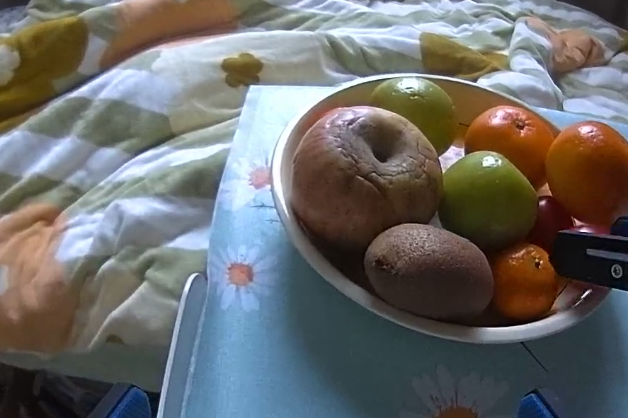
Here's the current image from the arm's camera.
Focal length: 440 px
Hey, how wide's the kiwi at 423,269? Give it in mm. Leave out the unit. 35
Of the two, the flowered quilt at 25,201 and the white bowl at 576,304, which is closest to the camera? white bowl
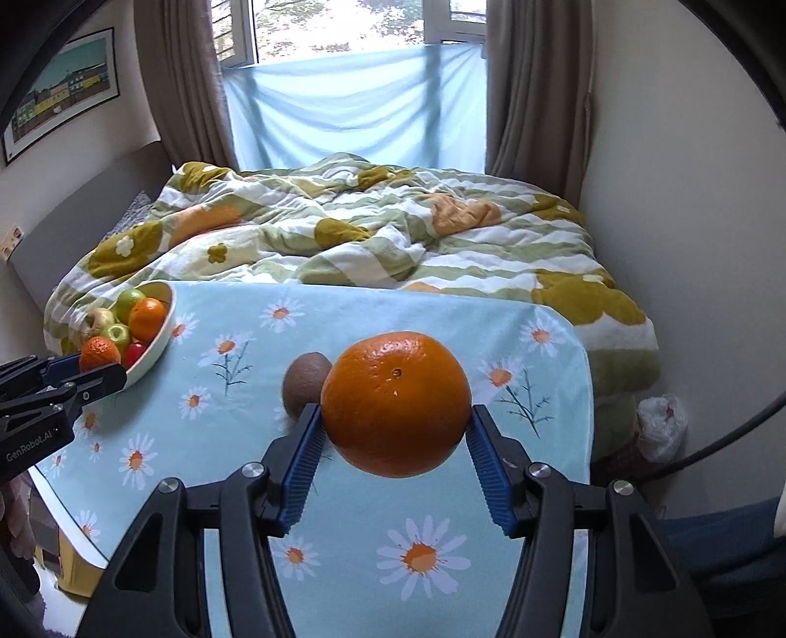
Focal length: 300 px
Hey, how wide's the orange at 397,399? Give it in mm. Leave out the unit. 53
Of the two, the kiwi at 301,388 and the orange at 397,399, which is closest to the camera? orange
